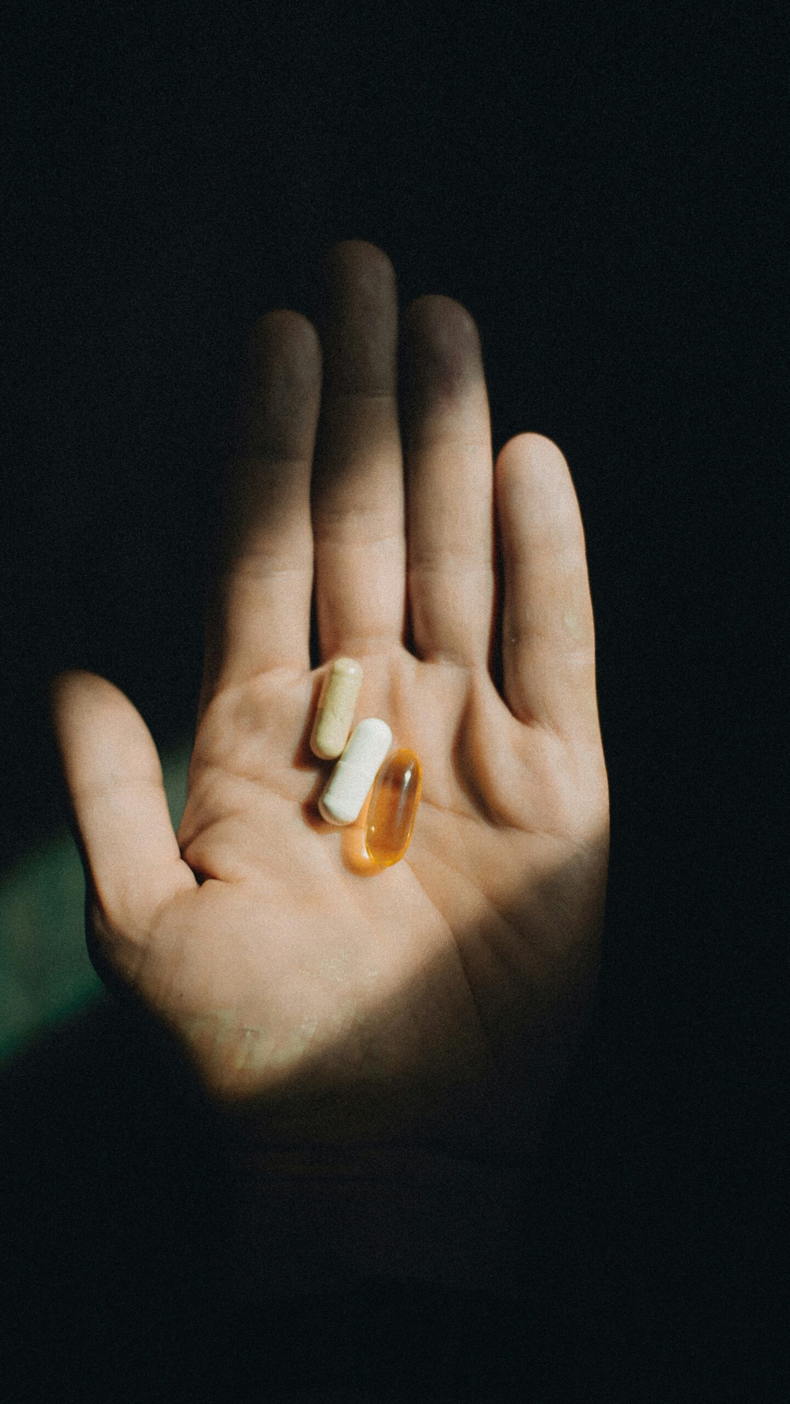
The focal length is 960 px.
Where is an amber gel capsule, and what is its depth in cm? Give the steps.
Pixel: (394, 808)
Endpoints: (381, 866), (405, 750)
Apparent size = √((405 - 381)² + (866 - 750)²) = 118 px
Actual size ≈ 2.3 cm
Depth = focal length × actual size / apparent size = 960 × 2.3 / 118 = 18.7 cm
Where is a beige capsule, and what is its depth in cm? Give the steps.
Pixel: (336, 708)
Endpoints: (322, 760), (349, 658)
Apparent size = √((349 - 322)² + (760 - 658)²) = 106 px
Actual size ≈ 2.1 cm
Depth = focal length × actual size / apparent size = 960 × 2.1 / 106 = 19.0 cm
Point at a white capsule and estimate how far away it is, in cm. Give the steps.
Pixel: (356, 771)
Endpoints: (331, 823), (380, 720)
Apparent size = √((380 - 331)² + (823 - 720)²) = 114 px
Actual size ≈ 2.2 cm
Depth = focal length × actual size / apparent size = 960 × 2.2 / 114 = 18.5 cm
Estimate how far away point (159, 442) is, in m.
0.231
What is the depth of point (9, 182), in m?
0.221
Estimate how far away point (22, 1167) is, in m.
0.241
